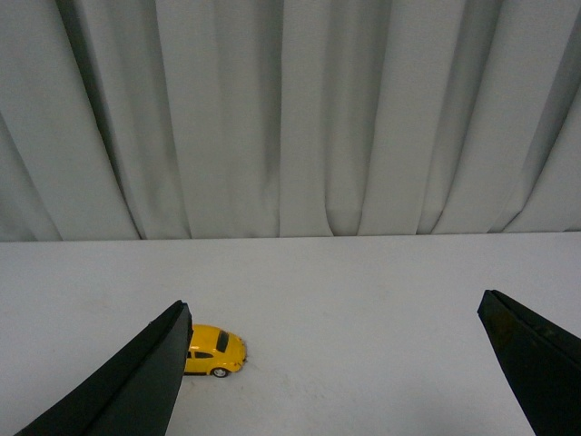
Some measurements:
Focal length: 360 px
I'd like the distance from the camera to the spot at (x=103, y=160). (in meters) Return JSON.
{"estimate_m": 0.51}

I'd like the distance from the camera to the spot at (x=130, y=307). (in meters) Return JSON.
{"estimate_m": 0.47}

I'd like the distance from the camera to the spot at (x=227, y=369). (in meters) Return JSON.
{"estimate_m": 0.37}

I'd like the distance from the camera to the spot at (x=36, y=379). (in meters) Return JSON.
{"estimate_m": 0.38}

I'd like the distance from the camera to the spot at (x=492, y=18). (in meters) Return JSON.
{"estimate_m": 0.42}

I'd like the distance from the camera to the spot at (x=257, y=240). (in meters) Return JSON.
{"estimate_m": 0.60}

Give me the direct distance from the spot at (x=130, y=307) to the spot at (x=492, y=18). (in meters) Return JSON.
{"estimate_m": 0.57}

